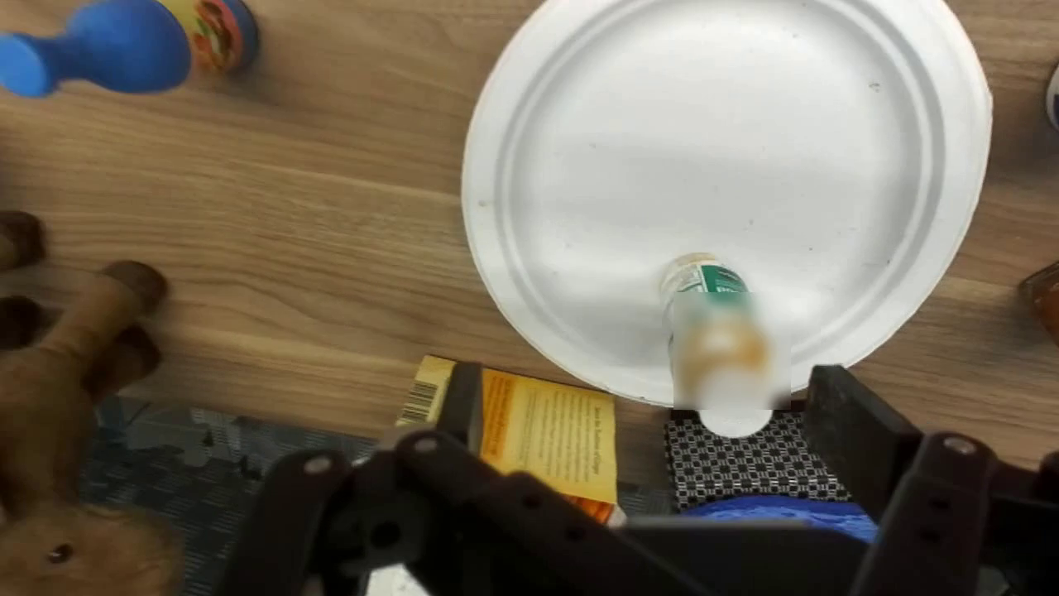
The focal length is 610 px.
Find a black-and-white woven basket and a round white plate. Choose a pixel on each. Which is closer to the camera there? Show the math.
Black-and-white woven basket: at (744, 468), depth ≈ 29.7 cm
Round white plate: at (711, 124), depth ≈ 26.5 cm
Depths: 26.5 < 29.7
Closer to the camera: round white plate
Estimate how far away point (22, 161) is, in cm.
31.1
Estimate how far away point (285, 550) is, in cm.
8.7
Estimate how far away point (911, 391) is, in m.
0.325
